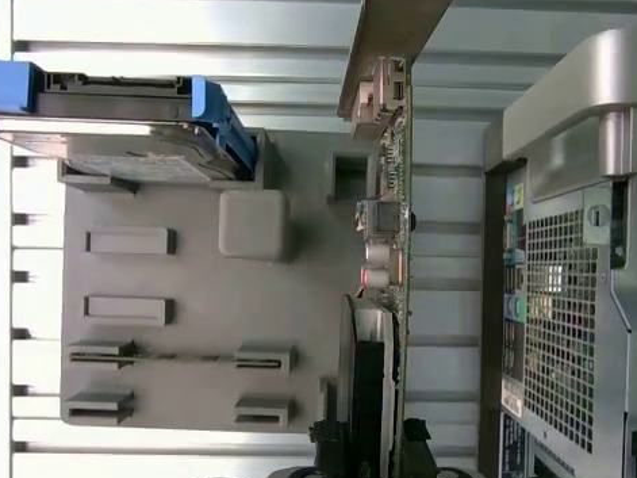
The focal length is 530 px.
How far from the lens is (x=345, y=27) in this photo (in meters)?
0.38

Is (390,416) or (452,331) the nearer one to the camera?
(390,416)

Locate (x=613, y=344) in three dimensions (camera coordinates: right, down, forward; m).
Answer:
(0.121, 0.043, 0.209)

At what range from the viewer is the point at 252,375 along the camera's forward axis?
14.30 inches

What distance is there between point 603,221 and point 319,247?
0.19m

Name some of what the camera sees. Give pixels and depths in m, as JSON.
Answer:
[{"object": "gpu", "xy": [367, 393], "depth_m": 0.138}]

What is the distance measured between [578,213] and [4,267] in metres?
0.37

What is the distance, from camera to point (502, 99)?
37.4cm

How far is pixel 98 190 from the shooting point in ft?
1.17

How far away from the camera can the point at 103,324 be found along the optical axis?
1.181ft

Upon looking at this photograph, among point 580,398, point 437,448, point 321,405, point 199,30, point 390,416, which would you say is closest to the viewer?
point 390,416

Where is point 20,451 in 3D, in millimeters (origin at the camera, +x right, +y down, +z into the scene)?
(-212, 151, 378)

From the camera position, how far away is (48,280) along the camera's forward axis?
38.2cm

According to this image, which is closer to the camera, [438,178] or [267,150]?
[267,150]

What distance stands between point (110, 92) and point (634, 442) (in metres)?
0.25

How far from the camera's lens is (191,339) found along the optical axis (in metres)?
0.37

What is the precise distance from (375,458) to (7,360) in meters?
0.34

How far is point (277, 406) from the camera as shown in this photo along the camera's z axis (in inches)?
13.50
